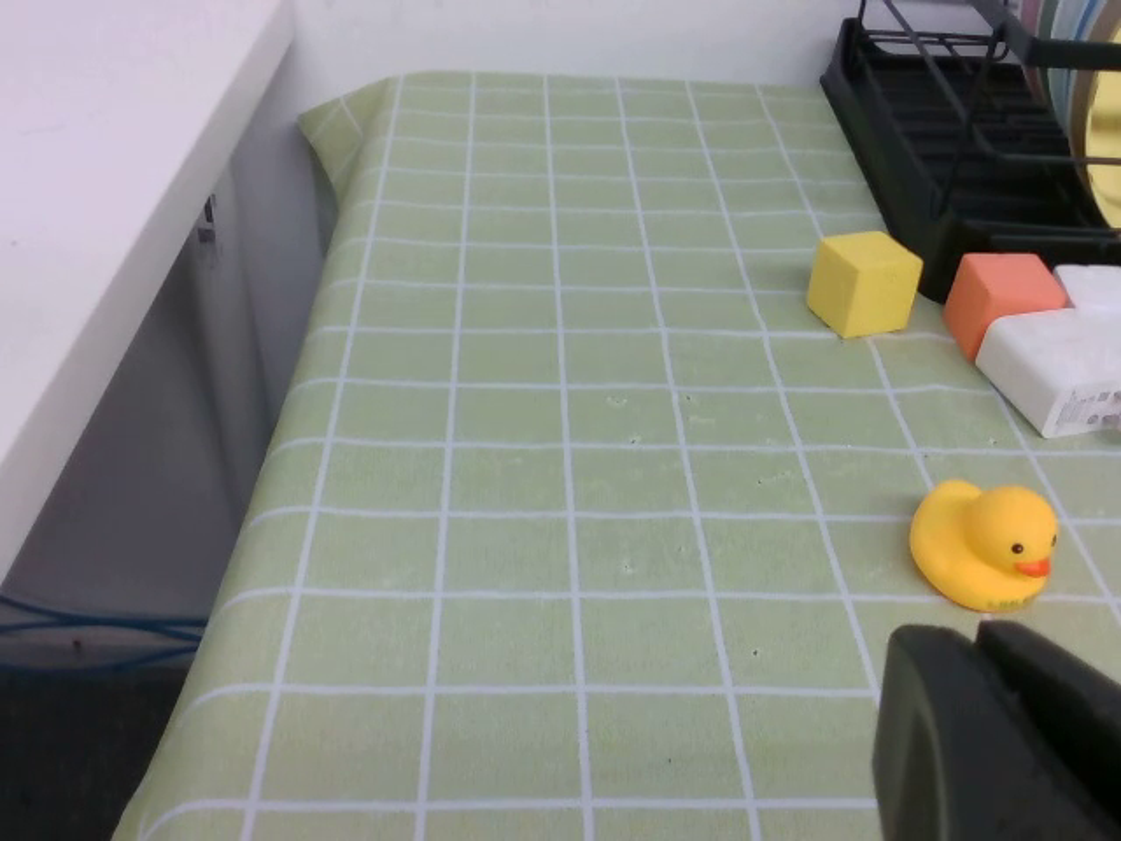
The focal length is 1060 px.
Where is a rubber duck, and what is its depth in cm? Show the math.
Location: (983, 544)
Edges: (909, 540), (1050, 553)
Size in pixels = sqrt((1050 - 909)**2 + (553 - 540)**2) = 142 px
Physical size ~ 4.7 cm
Depth = focal length * physical size / size in pixels = 1060 * 4.7 / 142 = 35.1 cm
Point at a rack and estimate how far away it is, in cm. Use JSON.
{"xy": [978, 183], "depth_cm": 55.5}
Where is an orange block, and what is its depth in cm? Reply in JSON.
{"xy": [994, 288], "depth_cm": 46.9}
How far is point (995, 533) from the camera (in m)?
0.351
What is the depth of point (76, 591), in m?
0.934
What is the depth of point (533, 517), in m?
0.389
